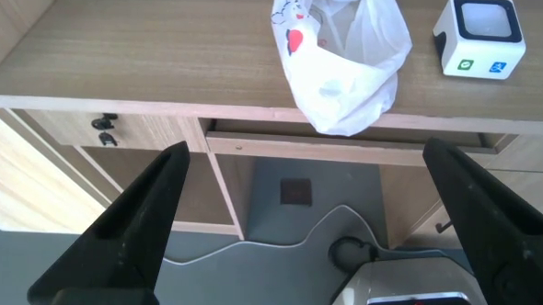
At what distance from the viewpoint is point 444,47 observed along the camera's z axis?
1.491 feet

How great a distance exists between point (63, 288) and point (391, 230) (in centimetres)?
103.0

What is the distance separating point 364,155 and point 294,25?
0.899ft

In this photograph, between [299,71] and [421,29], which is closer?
[299,71]

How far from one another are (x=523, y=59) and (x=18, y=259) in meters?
1.48

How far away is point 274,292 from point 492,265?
935 mm

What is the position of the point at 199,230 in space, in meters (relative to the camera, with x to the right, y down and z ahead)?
(-0.244, 0.264, 1.013)

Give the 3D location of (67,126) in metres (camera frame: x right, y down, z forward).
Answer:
(-0.349, -0.045, 0.522)

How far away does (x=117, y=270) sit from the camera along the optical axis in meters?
0.07

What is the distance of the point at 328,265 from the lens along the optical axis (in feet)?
3.17

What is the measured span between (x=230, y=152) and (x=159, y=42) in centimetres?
21.9

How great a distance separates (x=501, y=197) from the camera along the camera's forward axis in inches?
3.64

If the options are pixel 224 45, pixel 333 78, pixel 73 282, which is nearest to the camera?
pixel 73 282

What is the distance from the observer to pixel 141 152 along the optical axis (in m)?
0.84

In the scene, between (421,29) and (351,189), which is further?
(351,189)

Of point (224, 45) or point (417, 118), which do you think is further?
point (224, 45)

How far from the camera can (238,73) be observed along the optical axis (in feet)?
1.53

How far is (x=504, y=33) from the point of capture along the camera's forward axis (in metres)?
0.43

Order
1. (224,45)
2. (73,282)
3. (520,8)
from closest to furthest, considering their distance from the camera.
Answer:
(73,282), (224,45), (520,8)

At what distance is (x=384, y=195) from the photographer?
1.07 metres

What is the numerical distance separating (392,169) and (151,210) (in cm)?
100.8

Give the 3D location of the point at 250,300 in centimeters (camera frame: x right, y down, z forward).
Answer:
(-6.4, 46.1, 91.8)

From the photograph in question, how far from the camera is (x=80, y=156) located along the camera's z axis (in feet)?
2.13
